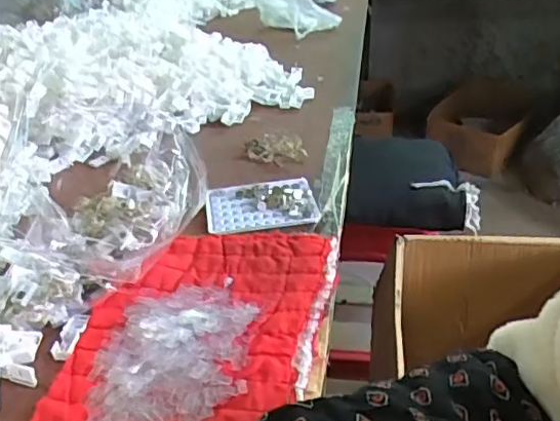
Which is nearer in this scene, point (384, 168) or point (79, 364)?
point (79, 364)

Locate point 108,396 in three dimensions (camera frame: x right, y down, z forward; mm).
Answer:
(-141, 153, 484)

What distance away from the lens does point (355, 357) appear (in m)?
1.303

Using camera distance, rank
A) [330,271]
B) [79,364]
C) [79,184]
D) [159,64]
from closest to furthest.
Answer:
[79,364], [330,271], [79,184], [159,64]

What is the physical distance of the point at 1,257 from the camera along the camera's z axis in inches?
25.00

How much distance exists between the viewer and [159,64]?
100.5cm

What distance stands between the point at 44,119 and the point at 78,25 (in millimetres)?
316

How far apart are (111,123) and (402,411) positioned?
715 millimetres

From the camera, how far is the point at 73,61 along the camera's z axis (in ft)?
3.152

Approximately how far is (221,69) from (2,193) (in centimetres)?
45.2

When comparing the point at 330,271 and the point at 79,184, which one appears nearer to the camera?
the point at 330,271

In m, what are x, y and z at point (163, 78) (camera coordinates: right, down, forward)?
(-0.194, -0.220, 0.979)

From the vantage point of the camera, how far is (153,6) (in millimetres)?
1325

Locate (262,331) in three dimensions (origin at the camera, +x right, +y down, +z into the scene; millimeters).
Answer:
(-16, 109, 535)

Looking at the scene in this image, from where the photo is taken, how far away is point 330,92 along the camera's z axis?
102.3cm

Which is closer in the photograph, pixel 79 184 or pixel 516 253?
pixel 79 184

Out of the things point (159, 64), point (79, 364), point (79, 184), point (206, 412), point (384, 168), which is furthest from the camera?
point (384, 168)

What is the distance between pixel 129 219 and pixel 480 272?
2.201 feet

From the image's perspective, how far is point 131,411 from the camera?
0.470 metres

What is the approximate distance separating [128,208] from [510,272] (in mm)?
698

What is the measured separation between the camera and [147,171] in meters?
0.681

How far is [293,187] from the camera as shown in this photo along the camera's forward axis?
0.739 metres

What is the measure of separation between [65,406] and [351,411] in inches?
11.46
